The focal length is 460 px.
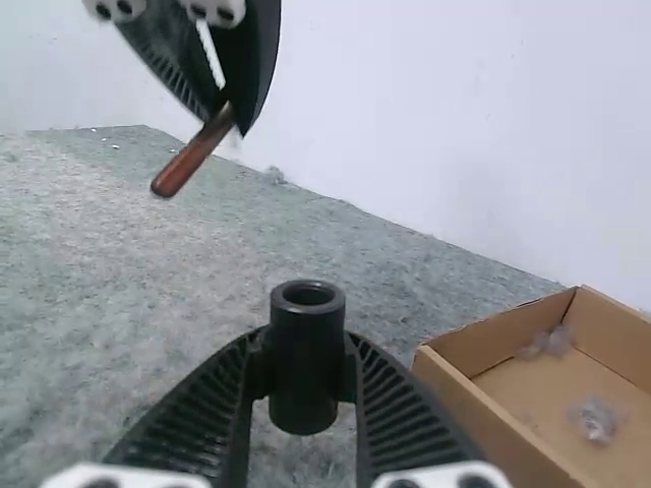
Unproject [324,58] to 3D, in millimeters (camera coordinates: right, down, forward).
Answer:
(3, -164, 414)

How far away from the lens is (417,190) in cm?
40.7

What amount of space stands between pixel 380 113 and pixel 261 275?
7.49 inches

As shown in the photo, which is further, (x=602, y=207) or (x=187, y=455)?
(x=602, y=207)

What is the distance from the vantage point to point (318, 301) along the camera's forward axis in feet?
0.398

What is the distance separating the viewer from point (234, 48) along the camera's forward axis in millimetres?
166

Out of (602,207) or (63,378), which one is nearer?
(63,378)

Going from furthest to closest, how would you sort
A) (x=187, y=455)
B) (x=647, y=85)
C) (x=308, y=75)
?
1. (x=308, y=75)
2. (x=647, y=85)
3. (x=187, y=455)

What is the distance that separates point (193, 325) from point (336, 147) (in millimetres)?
245

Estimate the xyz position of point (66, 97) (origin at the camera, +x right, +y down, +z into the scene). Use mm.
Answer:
(-373, -211, 677)

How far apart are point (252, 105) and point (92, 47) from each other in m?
0.546

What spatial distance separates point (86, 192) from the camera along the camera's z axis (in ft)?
1.289

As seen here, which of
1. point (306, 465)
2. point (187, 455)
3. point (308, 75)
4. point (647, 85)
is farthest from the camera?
point (308, 75)

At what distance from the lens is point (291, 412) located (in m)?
0.117

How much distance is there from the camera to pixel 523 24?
0.326 meters

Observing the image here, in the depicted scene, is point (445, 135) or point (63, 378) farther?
point (445, 135)

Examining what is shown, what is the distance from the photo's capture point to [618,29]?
0.297 meters

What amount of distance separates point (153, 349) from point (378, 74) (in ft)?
0.943

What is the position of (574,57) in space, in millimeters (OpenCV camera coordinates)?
(174, -126, 317)

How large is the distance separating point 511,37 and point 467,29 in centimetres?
3.3

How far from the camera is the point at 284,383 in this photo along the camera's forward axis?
115 mm

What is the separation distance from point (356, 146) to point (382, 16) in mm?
109

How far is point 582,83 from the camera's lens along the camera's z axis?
320 mm
